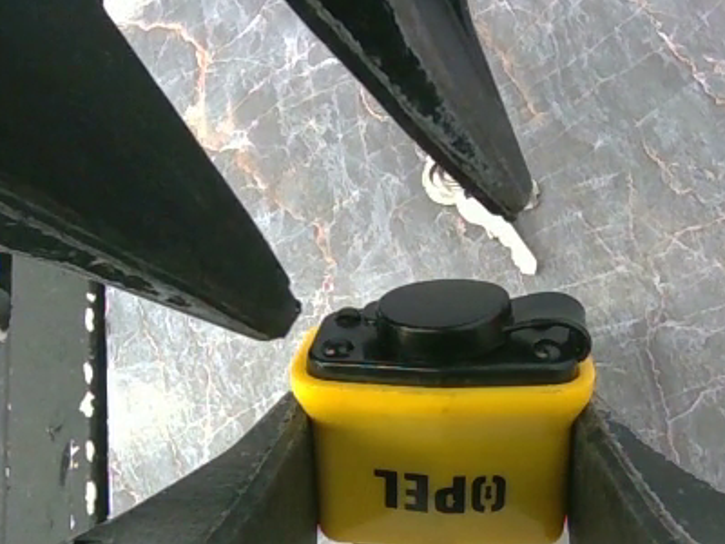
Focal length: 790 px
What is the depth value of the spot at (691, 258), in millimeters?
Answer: 221 mm
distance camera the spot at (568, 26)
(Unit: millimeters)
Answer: 262 mm
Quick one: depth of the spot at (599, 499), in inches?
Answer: 4.1 in
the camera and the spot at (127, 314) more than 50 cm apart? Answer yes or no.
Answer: No
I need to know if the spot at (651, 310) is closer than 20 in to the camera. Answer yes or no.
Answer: Yes
